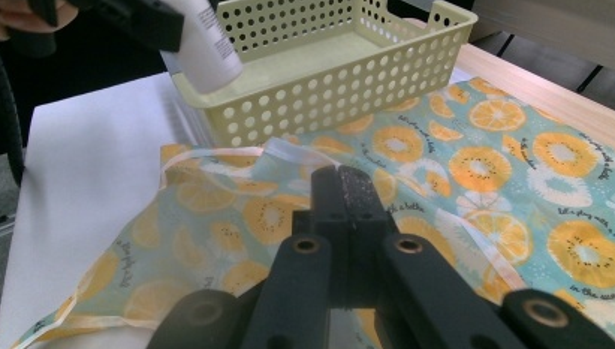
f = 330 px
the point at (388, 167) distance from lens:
29.3 cm
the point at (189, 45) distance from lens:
16.5 cm
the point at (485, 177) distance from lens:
27.5 cm
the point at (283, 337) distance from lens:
4.9 cm
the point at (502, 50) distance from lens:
170.7 cm
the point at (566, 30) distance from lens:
119.0 cm
